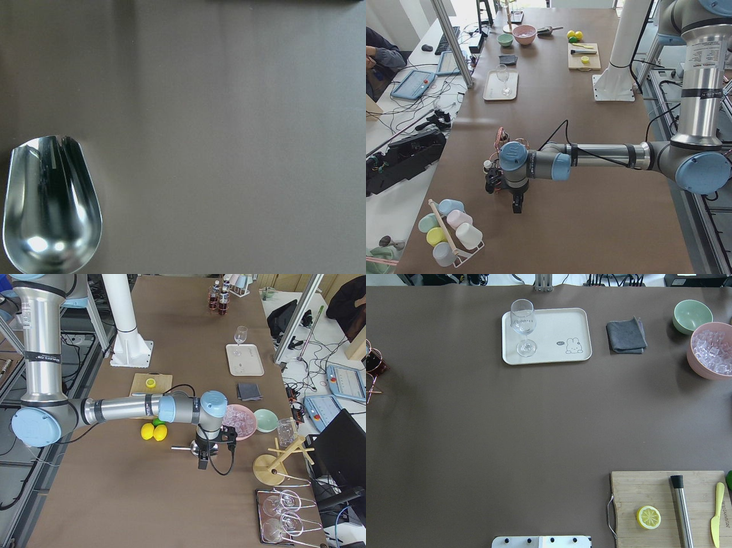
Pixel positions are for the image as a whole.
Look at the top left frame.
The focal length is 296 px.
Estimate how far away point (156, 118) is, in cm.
34.9
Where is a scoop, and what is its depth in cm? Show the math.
Position in the image: (51, 205)
Opposite edges: (3, 221), (102, 221)
Apparent size = 102 - 3 = 99 px
Physical size ≈ 9.7 cm
Distance = focal length · physical size / apparent size = 296 · 9.7 / 99 = 29.0 cm
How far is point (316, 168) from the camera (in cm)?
37.8
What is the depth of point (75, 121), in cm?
33.6
